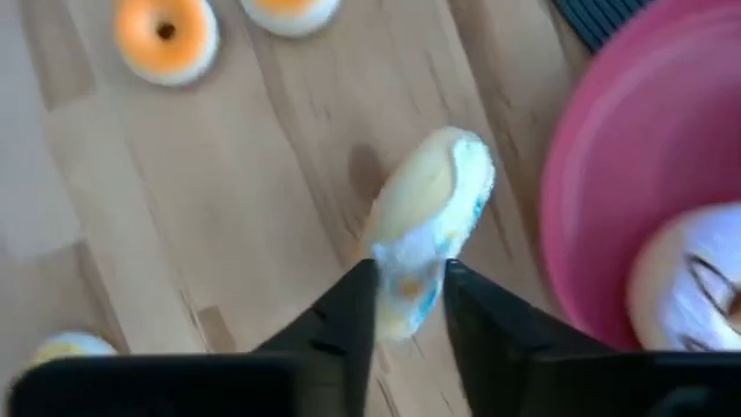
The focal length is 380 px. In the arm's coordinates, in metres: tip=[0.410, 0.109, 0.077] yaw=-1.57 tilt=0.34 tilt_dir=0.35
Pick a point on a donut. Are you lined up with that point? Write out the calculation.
Donut: at (426, 226)
Where the gripper would land: (411, 274)
Error right in the image ≈ 0.004 m
Error up in the image ≈ 0.014 m
Image right, in the arm's axes = (cos(yaw), sin(yaw)) = (cos(-1.57), sin(-1.57)) = (0.001, -1.000)
Image up, in the arm's axes = (-sin(yaw), cos(yaw)) = (1.000, 0.001)
Move = error right × image right + error up × image up = 0.004 × (0.001, -1.000) + 0.014 × (1.000, 0.001) = (0.014, -0.004) m
New position = tip + move = (0.410, 0.109) + (0.014, -0.004) = (0.424, 0.105) m
Length of the move = √(0.014² + (-0.004)²) = 0.015 m
Lined up (within 0.02 m)? 0.015 < 0.02, so yes
